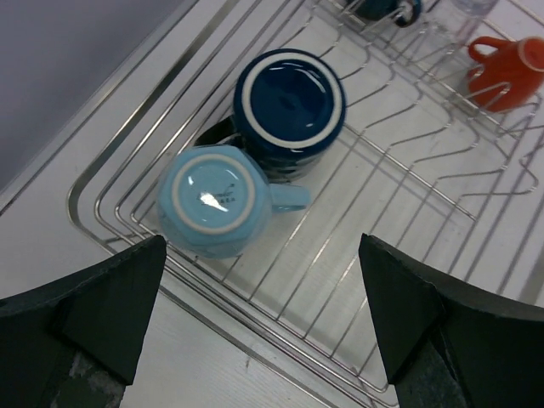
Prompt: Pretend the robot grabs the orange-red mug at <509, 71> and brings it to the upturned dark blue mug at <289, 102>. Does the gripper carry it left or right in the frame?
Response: Left.

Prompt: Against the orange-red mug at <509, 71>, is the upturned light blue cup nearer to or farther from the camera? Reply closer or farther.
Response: Closer.

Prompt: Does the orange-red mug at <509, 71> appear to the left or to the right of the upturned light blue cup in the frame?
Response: Right.

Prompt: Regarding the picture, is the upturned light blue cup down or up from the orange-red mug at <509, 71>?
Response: Down.

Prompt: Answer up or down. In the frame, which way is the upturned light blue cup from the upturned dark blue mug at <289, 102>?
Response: Down.

